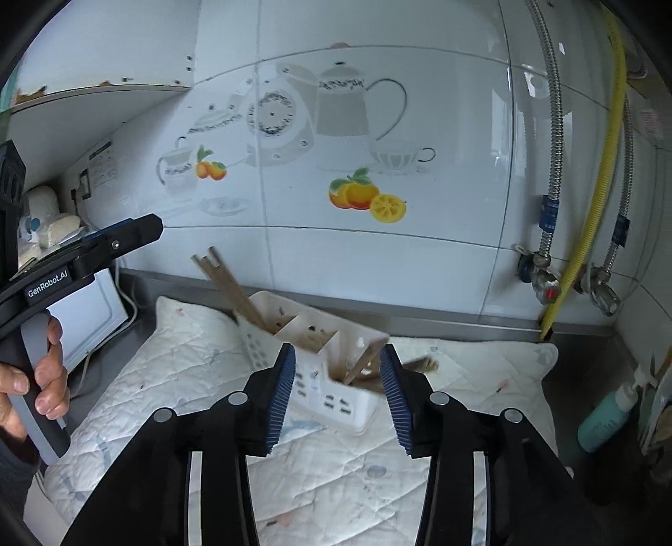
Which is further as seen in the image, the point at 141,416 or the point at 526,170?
the point at 141,416

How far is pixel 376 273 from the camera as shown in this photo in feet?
1.187

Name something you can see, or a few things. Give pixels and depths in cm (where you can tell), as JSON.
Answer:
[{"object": "white caddy", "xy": [336, 378], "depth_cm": 27.6}, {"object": "tiled wall", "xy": [378, 261], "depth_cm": 35.2}, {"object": "quilted mat", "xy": [210, 399]}, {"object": "wooden stick", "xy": [366, 361], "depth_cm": 27.8}]

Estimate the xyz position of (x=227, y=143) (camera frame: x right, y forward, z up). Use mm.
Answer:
(-159, 315, 210)

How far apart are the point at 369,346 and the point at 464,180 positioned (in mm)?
232

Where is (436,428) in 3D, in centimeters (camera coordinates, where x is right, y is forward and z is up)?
(3.2, 6.9, -4.5)

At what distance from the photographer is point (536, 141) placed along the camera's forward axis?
209 mm

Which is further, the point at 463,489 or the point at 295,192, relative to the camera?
the point at 295,192

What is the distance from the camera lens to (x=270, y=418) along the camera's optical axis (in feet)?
0.252

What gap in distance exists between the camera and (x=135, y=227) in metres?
0.125

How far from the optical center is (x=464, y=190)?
0.896 ft

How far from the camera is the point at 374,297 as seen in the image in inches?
15.01

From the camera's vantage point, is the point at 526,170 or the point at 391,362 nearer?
the point at 391,362

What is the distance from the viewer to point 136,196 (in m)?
0.405

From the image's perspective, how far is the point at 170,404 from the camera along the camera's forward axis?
32.9cm

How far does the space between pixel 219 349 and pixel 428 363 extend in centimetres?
41.1

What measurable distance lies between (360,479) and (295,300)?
27.8 centimetres

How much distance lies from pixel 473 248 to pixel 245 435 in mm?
331
